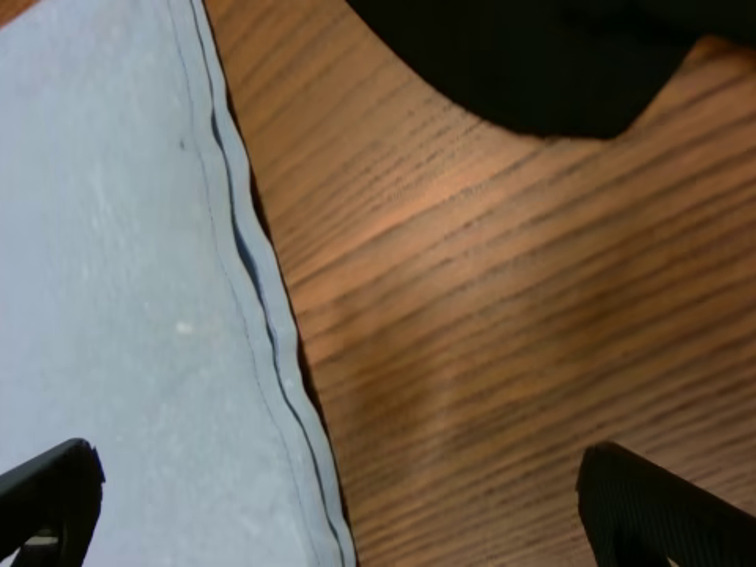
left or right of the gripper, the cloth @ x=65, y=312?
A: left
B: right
A
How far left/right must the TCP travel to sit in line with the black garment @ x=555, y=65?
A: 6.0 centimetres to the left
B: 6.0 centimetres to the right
B
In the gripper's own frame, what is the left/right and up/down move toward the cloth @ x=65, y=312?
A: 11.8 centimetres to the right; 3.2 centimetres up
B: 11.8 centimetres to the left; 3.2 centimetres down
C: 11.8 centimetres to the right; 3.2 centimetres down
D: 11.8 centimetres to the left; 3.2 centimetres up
B
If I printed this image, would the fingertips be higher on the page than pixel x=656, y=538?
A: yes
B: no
A
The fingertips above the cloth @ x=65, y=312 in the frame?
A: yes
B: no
B
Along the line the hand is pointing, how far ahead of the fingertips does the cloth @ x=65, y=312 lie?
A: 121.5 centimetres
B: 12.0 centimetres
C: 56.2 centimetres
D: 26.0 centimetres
B
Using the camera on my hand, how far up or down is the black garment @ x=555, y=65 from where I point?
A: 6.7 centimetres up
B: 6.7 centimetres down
A
